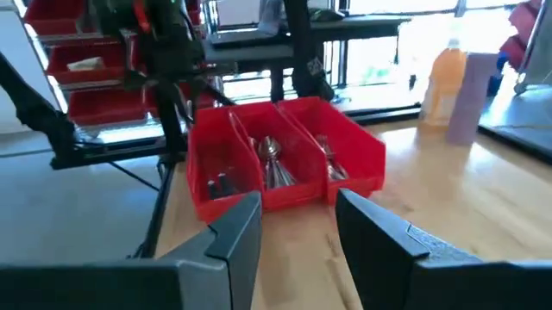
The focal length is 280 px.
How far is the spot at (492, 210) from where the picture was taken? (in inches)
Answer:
It's roughly 17.1 inches from the lens.
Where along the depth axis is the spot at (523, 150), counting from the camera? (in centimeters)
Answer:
The spot at (523, 150) sits about 59.0 centimeters away.
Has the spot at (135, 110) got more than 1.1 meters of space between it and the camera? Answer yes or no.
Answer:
yes
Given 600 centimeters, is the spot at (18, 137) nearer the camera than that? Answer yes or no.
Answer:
yes
